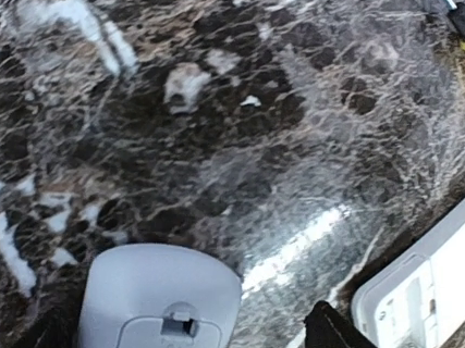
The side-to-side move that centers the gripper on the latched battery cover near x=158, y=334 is 0.3 inches left.
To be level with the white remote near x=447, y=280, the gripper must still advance 1.0 inches.
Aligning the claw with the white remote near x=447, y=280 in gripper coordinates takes 4.4 inches right and 0.9 inches down.
